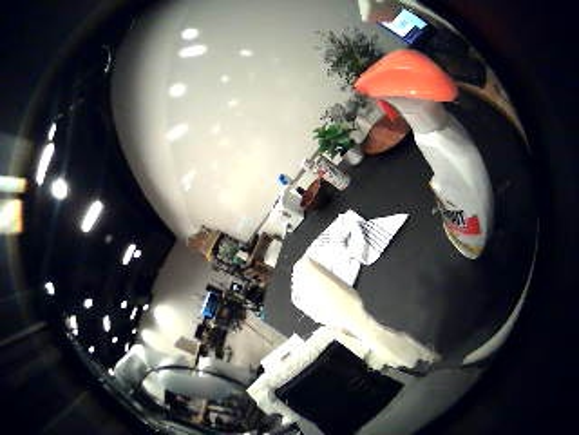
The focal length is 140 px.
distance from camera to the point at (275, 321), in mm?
511 mm
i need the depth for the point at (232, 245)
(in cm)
165.4 cm
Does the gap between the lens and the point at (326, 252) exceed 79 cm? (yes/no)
no
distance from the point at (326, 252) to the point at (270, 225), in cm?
131.7 cm
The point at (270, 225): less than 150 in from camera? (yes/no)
yes
